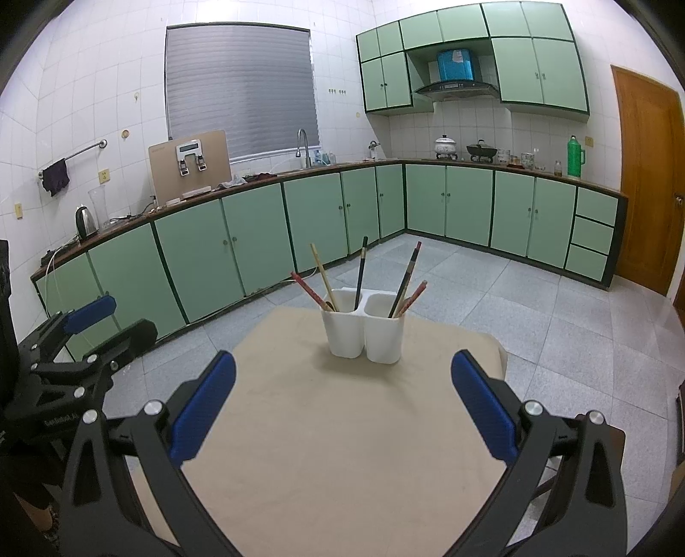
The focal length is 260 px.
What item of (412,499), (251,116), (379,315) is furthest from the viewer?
(251,116)

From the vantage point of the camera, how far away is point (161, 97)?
4.063ft

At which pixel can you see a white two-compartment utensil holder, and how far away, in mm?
(363, 328), 465 mm

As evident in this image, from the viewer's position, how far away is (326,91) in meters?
2.162

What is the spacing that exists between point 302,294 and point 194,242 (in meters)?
0.809

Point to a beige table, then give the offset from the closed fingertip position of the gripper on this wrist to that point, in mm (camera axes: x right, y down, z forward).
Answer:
(343, 450), offset (-3, 217, 205)

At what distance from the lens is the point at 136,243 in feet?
3.653

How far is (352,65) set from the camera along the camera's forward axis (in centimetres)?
221.8

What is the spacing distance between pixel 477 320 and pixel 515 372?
16.74 inches

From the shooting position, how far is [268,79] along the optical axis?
68.75 inches

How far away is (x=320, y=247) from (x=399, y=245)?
2.772 ft

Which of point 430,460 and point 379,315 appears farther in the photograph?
point 379,315

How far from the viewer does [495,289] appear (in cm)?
158.4

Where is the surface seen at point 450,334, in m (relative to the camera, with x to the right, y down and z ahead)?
(0.235, 0.118, 0.538)

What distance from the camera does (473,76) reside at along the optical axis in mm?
1649

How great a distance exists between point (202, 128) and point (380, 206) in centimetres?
170.5

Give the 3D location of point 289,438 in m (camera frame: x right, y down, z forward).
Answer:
(-0.087, 0.250, 0.358)

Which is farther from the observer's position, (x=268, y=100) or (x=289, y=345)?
(x=268, y=100)

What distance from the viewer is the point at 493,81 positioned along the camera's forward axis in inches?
67.21
